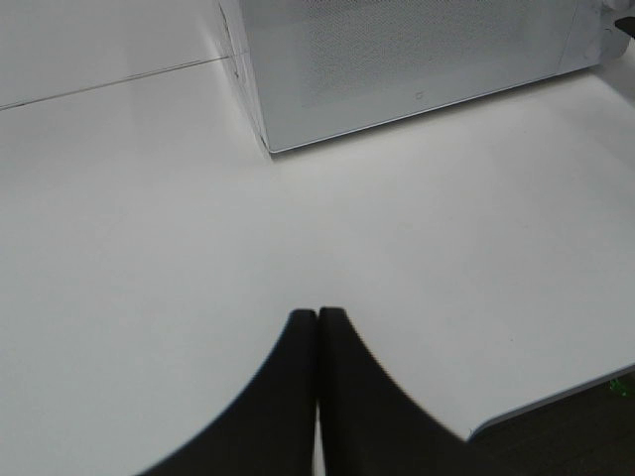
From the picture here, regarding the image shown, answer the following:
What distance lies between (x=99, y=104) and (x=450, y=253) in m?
0.474

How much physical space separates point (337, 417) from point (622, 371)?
36.2cm

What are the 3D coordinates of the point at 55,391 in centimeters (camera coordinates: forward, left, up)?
(37.5, 19.7, -13.3)

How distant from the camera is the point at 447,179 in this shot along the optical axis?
0.488m

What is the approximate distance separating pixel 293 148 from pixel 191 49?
26.7 cm

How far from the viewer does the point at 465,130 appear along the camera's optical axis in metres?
0.535

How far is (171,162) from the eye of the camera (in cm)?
54.4

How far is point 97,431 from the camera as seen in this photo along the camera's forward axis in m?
0.351

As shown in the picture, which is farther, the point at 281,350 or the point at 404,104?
the point at 404,104

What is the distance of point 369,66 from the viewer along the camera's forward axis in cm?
46.9

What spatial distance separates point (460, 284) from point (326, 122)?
20.9cm

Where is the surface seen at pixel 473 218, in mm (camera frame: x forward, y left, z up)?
(452, -145, -2)

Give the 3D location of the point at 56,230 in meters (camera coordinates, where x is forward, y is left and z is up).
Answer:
(0.488, 0.257, -0.014)

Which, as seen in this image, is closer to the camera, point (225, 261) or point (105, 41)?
point (225, 261)

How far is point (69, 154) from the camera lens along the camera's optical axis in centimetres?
56.7

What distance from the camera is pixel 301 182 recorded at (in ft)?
1.650

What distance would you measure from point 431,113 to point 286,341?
1.645 ft

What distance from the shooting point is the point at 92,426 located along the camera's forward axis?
0.353 meters

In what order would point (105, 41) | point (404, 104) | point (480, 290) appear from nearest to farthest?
1. point (480, 290)
2. point (404, 104)
3. point (105, 41)

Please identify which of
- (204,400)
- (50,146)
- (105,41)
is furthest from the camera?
(105,41)

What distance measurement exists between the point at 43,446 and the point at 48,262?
0.176m

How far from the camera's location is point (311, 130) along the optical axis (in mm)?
500

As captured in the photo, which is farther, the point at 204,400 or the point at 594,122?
the point at 594,122
